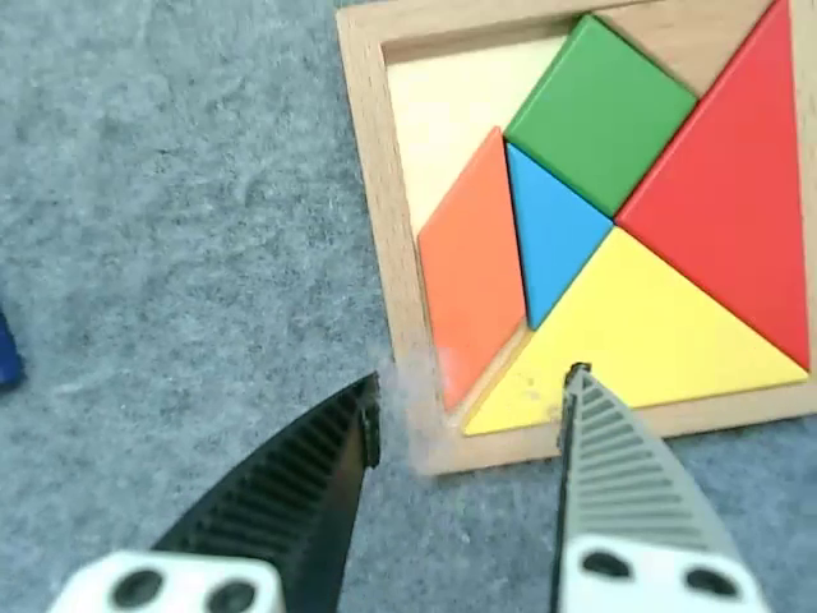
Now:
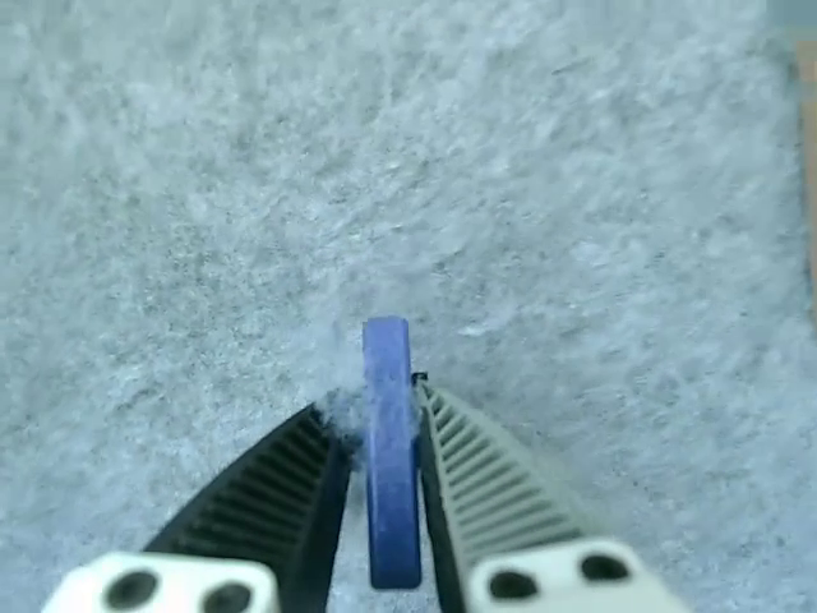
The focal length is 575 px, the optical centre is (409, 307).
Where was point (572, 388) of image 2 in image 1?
[168, 474]
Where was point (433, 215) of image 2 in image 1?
[47, 252]
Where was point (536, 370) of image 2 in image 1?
[132, 444]
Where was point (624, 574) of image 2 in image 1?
on the gripper
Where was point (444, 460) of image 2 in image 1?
on the gripper
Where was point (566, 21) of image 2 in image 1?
[179, 114]
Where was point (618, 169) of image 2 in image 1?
[221, 252]
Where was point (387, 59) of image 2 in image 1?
[25, 106]
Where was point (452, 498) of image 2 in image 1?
on the gripper
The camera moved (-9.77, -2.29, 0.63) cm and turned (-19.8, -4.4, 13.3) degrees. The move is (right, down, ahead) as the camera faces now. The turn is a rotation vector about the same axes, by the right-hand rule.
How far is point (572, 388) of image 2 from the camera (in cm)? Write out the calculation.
In image 1: (168, 474)
Lens distortion: small
Corrected for the turn = (168, 474) rotated by (19.8, 4.4, -13.3) degrees = (248, 313)
Parallax in x = 248 - 572 = -324 px
Pixels from centre = 248 - 409 = -161 px
Depth = (focal length * move right - pixels from centre * move ahead) / parallax = (575 * (-9.77) - (-161) * 0.63) / (-324) = (-5617.75 - (-101.43)) / (-324) = -5516.32 / (-324) = 17.0 cm
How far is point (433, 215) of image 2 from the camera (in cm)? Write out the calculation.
In image 1: (47, 252)
Lens distortion: small
Corrected for the turn = (47, 252) rotated by (19.8, 4.4, -13.3) degrees = (57, 132)
Parallax in x = 57 - 433 = -376 px
Pixels from centre = 57 - 409 = -352 px
Depth = (focal length * move right - pixels from centre * move ahead) / parallax = (575 * (-9.77) - (-352) * 0.63) / (-376) = (-5617.75 - (-221.76)) / (-376) = -5395.99 / (-376) = 14.4 cm
